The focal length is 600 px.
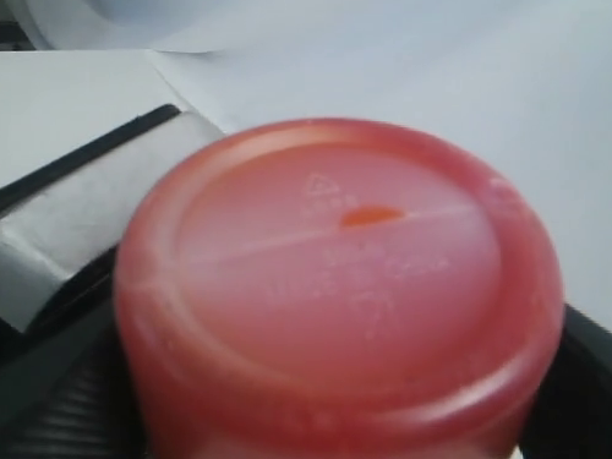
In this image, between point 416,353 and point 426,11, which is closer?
point 416,353

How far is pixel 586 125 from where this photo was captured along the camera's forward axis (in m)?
0.481

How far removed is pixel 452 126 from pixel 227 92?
1.287 ft

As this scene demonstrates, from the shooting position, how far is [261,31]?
781 millimetres

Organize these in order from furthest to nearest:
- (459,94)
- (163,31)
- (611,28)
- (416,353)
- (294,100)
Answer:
1. (163,31)
2. (294,100)
3. (459,94)
4. (611,28)
5. (416,353)

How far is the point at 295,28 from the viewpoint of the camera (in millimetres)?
731

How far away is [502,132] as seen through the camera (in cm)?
54.5

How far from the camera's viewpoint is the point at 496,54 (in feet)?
1.750

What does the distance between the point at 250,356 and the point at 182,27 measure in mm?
909

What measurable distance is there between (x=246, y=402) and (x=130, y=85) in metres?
0.922

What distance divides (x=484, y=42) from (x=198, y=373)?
0.529 m

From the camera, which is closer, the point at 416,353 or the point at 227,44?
the point at 416,353

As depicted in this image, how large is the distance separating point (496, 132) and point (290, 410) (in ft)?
1.701

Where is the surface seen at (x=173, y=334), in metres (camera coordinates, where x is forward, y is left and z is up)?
(0.082, 0.018, -0.014)

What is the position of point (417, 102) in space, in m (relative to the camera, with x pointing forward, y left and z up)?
(0.610, -0.115, 0.131)

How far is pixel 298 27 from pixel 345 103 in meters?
0.123

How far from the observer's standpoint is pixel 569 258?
1.647 ft

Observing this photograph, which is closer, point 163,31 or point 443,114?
point 443,114

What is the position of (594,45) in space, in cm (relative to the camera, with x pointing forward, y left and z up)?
(46.6, -22.8, 14.5)

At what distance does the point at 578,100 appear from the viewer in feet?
1.586

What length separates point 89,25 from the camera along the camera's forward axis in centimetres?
111.8

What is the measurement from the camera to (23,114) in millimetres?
785

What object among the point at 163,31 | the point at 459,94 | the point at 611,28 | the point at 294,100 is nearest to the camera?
the point at 611,28
